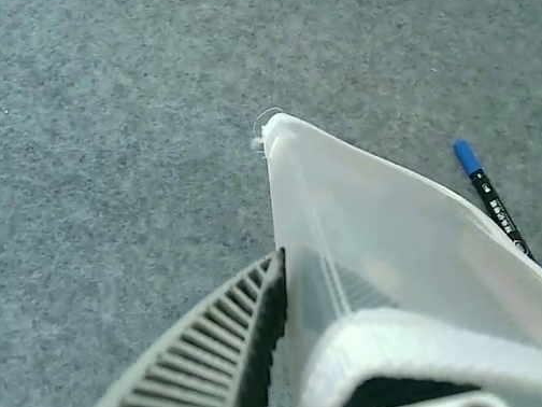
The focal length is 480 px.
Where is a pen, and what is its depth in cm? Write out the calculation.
Location: (495, 207)
Edge pixels: (456, 141), (519, 249)
Size in the image = √((519 - 456)² + (249 - 141)²) = 125 px
True size ≈ 8.8 cm
Distance from the camera = focal length · true size / size in the image = 480 · 8.8 / 125 = 33.8 cm
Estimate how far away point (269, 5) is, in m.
0.388
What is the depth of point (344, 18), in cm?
39.1
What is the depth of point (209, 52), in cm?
36.6
